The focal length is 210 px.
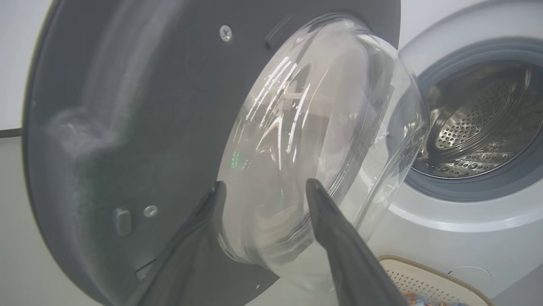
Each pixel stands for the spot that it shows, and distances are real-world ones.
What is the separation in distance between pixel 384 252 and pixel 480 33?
54.3 cm

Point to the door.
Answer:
(127, 106)

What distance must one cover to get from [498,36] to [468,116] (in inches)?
5.43

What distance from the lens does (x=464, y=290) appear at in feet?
1.47

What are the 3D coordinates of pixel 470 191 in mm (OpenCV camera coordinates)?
(431, 88, 432)

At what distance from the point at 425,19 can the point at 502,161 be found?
0.32 m

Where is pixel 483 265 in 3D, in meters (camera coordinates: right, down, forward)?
(0.510, 0.274, 0.468)

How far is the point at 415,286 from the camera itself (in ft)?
1.61

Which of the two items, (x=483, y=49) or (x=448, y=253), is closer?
(x=483, y=49)

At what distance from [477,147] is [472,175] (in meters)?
0.06

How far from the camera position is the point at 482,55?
0.32 metres

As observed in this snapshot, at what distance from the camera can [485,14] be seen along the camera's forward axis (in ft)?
0.95

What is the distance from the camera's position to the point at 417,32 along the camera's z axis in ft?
1.10

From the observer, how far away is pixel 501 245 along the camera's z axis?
432mm

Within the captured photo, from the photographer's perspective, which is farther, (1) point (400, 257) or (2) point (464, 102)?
(1) point (400, 257)

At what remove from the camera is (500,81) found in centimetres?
32.8

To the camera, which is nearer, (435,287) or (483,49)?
(483,49)

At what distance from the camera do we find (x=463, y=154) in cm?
41.4
